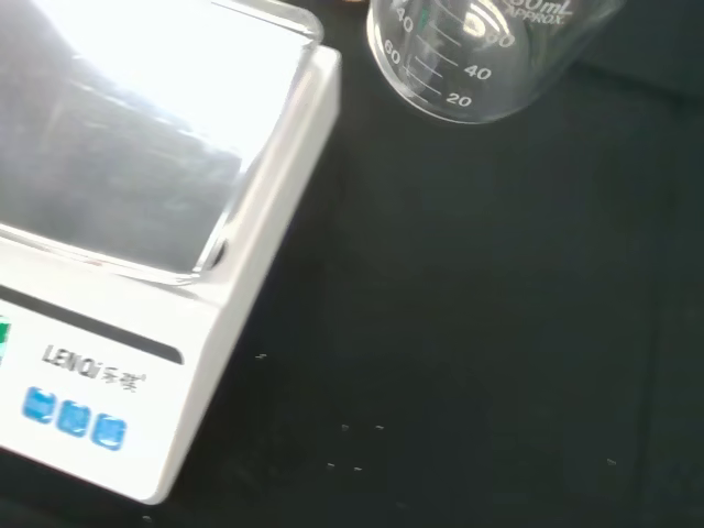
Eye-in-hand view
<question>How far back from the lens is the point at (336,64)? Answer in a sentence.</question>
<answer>The point at (336,64) lies at roughly 0.355 m from the camera.</answer>
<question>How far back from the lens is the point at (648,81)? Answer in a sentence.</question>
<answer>The point at (648,81) lies at roughly 0.434 m from the camera.</answer>
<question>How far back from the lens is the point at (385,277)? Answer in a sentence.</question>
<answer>The point at (385,277) lies at roughly 0.361 m from the camera.</answer>
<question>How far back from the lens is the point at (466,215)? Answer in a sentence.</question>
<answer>The point at (466,215) lies at roughly 0.382 m from the camera.</answer>
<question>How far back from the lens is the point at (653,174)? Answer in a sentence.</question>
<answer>The point at (653,174) lies at roughly 0.403 m from the camera.</answer>
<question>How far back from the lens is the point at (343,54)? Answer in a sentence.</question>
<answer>The point at (343,54) lies at roughly 0.424 m from the camera.</answer>
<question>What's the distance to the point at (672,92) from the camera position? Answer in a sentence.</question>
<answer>The range from the camera to the point at (672,92) is 0.432 m.</answer>
